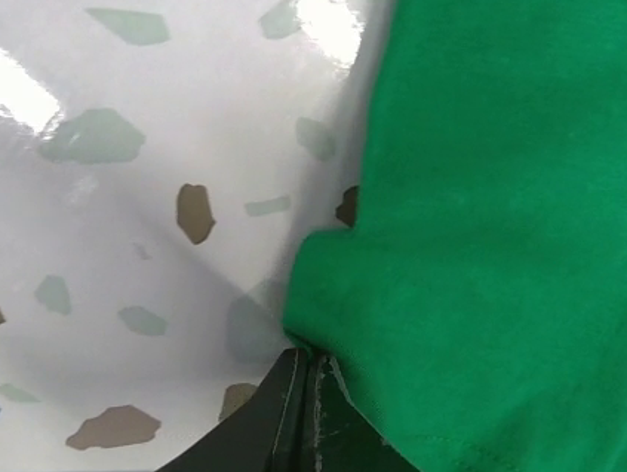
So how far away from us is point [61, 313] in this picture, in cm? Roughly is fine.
Somewhere near 13cm.
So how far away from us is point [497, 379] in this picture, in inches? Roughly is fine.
It's roughly 6in from the lens.
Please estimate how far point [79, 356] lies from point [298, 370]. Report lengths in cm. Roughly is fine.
My estimate is 5cm.
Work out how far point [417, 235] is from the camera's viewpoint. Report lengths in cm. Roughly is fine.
It's roughly 14cm from the lens.
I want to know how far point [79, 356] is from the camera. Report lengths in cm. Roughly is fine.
Estimated at 14cm.
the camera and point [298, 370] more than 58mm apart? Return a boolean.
true
